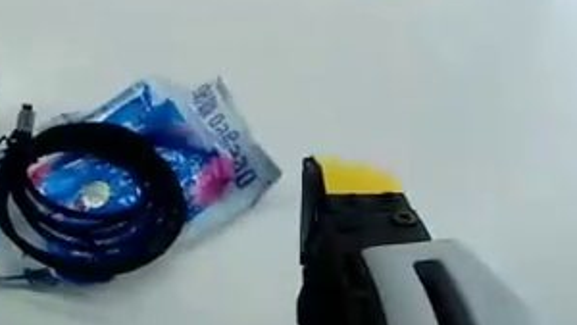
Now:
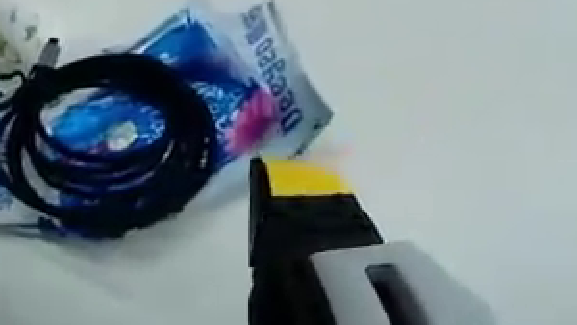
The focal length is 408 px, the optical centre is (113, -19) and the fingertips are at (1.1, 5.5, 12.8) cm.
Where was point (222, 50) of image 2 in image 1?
[187, 123]
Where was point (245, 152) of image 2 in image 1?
[210, 205]
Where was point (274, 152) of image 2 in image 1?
[233, 204]
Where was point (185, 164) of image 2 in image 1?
[159, 219]
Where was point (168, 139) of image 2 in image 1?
[143, 197]
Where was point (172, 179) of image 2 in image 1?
[149, 231]
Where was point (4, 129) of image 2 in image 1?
out of view
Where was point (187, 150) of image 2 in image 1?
[157, 207]
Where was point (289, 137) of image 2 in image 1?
[244, 192]
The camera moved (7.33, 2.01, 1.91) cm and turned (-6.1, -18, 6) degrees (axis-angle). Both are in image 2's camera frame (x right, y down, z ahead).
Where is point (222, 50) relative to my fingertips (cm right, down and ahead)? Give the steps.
Same point in image 1: (187, 123)
Lens distortion: small
Without the rotation = (187, 123) rotated by (6.1, 18, -6) degrees = (342, 73)
Disparity in x = 342 − 222 = 120 px
Pixels from centre = 342 − 113 = 229 px
Depth = (focal length × move right − pixels from centre × move ahead) / disparity = (408 × 7.33 − 229 × 1.91) / 120 = (2990.64 − 437.39) / 120 = 2553.25 / 120 = 21.3 cm
Right of the camera ≈ 5.8 cm
Down from the camera ≈ 3.8 cm
Offset = (right, down, depth) − fingertips = (5.8, 3.8, 21.3) − (1.1, 5.5, 12.8) = (4.7, -1.7, 8.5) cm
Between the fingers? no
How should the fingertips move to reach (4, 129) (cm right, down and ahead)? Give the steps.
Same point in image 1: out of view, so can't triangulate
Depth ≈ 21.3 cm
Right of the camera ≈ -6.1 cm
Down from the camera ≈ 8.4 cm
Offset = (right, down, depth) − fingertips = (-6.1, 8.4, 21.3) − (1.1, 5.5, 12.8) = (-7.2, 2.9, 8.5) cm
Between the fingers? no
